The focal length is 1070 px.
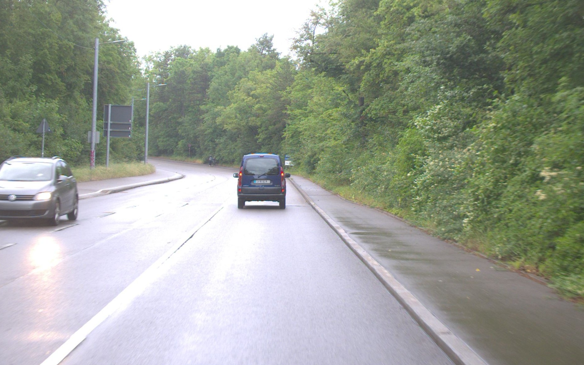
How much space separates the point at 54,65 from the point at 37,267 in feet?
172

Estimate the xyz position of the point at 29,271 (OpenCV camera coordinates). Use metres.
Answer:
(-3.50, 1.17, 14.18)

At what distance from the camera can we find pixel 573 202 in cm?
1322

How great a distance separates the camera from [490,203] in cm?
1747

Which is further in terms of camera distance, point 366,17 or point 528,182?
point 366,17

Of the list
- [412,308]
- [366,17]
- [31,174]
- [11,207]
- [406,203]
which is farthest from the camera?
[366,17]

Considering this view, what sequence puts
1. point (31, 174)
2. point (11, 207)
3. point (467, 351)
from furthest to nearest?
point (31, 174) → point (11, 207) → point (467, 351)

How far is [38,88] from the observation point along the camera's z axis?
198 feet

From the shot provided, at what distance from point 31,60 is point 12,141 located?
2870 cm

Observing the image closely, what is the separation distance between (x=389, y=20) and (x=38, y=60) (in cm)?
2358

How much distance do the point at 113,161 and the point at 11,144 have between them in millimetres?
44141

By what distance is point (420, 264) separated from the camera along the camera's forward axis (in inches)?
582

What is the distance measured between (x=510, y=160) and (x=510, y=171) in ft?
1.29

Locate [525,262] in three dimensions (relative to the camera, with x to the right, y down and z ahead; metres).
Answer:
(3.13, 1.07, 14.31)

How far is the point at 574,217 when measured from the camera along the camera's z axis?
42.4 feet

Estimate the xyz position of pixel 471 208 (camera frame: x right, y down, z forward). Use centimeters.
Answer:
(317, 45, 1884)

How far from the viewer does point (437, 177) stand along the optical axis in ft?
79.6

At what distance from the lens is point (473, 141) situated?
22096mm

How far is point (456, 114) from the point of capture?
25111mm

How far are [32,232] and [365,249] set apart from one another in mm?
7670

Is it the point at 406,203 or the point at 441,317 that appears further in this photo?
the point at 406,203

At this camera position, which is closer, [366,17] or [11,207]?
[11,207]

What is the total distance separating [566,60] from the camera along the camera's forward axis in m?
16.5
